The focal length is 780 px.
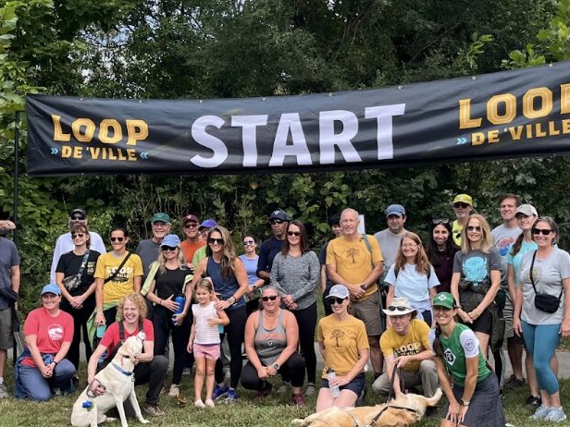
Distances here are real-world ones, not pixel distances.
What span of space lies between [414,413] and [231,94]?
37.2ft

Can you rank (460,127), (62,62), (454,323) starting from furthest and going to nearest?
(62,62)
(460,127)
(454,323)

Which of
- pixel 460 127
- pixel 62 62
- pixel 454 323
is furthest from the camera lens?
pixel 62 62

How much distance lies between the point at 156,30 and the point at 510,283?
534 inches

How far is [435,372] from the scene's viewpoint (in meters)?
6.66

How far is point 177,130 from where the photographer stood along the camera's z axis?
26.3 feet

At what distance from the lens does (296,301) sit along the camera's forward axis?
740 centimetres

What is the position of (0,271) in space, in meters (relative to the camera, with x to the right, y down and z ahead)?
(-2.81, 0.57, 7.82)

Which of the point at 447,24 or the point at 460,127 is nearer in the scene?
the point at 460,127

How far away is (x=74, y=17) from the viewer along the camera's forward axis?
15.8m

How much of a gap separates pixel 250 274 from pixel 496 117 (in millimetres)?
2918

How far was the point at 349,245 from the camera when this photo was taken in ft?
24.4

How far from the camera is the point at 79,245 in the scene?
8104mm

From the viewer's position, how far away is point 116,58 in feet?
60.9

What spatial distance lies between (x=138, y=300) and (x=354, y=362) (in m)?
2.03

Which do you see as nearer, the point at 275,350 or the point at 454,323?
the point at 454,323

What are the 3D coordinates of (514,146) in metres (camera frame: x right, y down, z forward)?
(2.07, -0.60, 6.94)

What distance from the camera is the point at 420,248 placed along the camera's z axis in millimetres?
7006

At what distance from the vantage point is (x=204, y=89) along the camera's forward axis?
17.1 metres

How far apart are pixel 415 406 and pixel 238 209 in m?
9.55

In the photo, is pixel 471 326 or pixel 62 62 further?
pixel 62 62

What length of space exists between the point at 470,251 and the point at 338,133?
1746 millimetres

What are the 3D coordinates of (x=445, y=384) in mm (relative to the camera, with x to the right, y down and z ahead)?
(1251, 1338, 5996)
